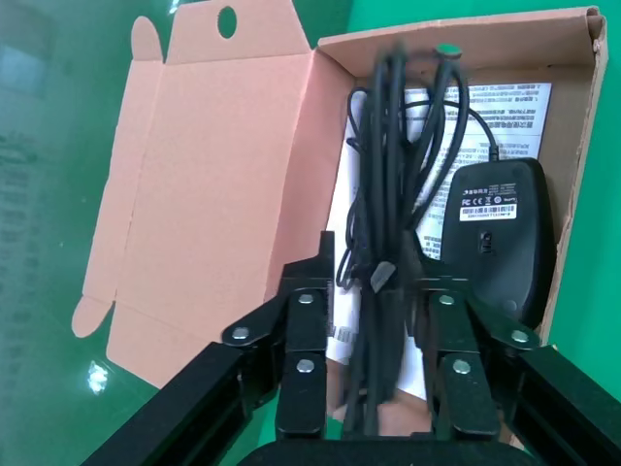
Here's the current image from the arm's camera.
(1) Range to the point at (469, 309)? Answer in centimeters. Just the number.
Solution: 11.7
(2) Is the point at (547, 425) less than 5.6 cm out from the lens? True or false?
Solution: False
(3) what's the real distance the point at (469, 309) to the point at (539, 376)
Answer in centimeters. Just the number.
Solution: 3.1
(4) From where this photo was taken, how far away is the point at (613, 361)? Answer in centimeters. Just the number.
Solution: 18.9
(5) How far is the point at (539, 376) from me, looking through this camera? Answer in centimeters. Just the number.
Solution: 8.9
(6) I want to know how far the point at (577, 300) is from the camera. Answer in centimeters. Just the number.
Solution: 20.0
